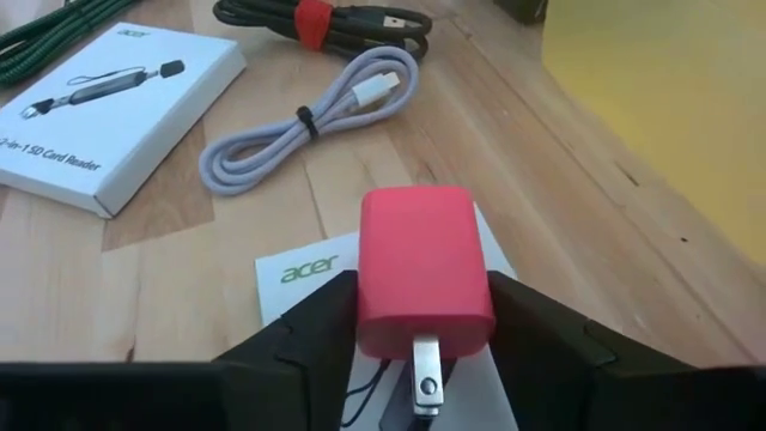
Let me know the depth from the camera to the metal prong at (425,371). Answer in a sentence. The metal prong at (425,371) sits 9.0 cm from the camera.
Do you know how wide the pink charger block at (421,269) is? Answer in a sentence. To grasp the pink charger block at (421,269), the gripper must open about 3.1 cm.
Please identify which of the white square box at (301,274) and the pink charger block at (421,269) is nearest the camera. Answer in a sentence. Of the two, the white square box at (301,274) and the pink charger block at (421,269), the one nearest the camera is the pink charger block.
